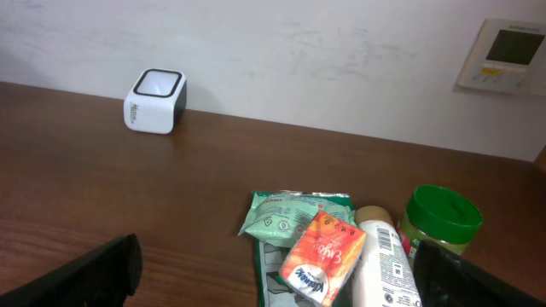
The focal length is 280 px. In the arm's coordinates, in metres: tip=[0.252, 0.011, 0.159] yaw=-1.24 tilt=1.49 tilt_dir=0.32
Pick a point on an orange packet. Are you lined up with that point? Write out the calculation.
Orange packet: at (319, 263)
Spot straight below the gripper: below the image
Error right in the image: about 0.058 m
Error up in the image: about 0.101 m
Image right, in the arm's axes = (cos(yaw), sin(yaw)) = (cos(-1.24), sin(-1.24)) = (0.325, -0.946)
Image up, in the arm's axes = (-sin(yaw), cos(yaw)) = (0.946, 0.325)
Move = error right * image right + error up * image up = 0.058 * (0.325, -0.946) + 0.101 * (0.946, 0.325) = (0.114, -0.022) m
Goal = tip + move = (0.252, 0.011) + (0.114, -0.022) = (0.366, -0.011) m
Distance to move = sqrt(0.114^2 + (-0.022)^2) = 0.116 m
Lined up (within 0.02 m)? 0.116 >= 0.02, so no
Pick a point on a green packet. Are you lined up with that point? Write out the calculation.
Green packet: at (283, 211)
Spot straight below the gripper: below the image
Error right in the image: about 0.029 m
Error up in the image: about 0.175 m
Image right, in the arm's axes = (cos(yaw), sin(yaw)) = (cos(-1.24), sin(-1.24)) = (0.325, -0.946)
Image up, in the arm's axes = (-sin(yaw), cos(yaw)) = (0.946, 0.325)
Move = error right * image right + error up * image up = 0.029 * (0.325, -0.946) + 0.175 * (0.946, 0.325) = (0.175, 0.029) m
Goal = tip + move = (0.252, 0.011) + (0.175, 0.029) = (0.427, 0.040) m
Distance to move = sqrt(0.175^2 + 0.029^2) = 0.177 m
Lined up (within 0.02 m)? 0.177 >= 0.02, so no
